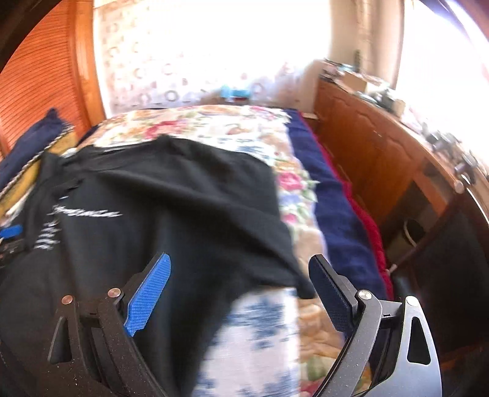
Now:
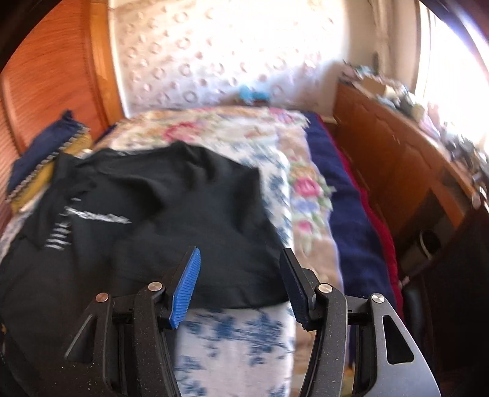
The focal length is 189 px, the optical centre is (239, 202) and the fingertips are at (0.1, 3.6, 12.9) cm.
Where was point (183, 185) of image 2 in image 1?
[173, 178]
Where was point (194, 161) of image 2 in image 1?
[182, 154]
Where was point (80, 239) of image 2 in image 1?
[69, 236]
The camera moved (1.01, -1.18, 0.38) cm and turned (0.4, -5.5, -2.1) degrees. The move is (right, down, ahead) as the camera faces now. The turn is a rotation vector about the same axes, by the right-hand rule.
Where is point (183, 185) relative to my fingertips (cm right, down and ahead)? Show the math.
Match in image 1: (173, 178)
Lens distortion: too large to triangulate
Depth ≈ 23.9 cm
Right of the camera ≈ -7.3 cm
Down from the camera ≈ -2.2 cm
Offset = (right, down, depth) − fingertips = (-7.3, -2.2, 23.9) − (0.1, 3.6, 12.9) = (-7.4, -5.8, 11.0) cm
Would closing now pinch that exact spot? no
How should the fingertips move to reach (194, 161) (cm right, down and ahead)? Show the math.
Match in image 1: (182, 154)
Lens distortion: small
Corrected for the turn = (182, 154) rotated by (-0.4, 5.5, 2.1) degrees = (203, 155)
Parallax in x = 203 − 194 = 9 px, too small to triangulate
Depth ≈ 28.3 cm
Right of the camera ≈ -7.1 cm
Down from the camera ≈ -6.5 cm
Offset = (right, down, depth) − fingertips = (-7.1, -6.5, 28.3) − (0.1, 3.6, 12.9) = (-7.2, -10.1, 15.4) cm
Would closing now pinch that exact spot? no
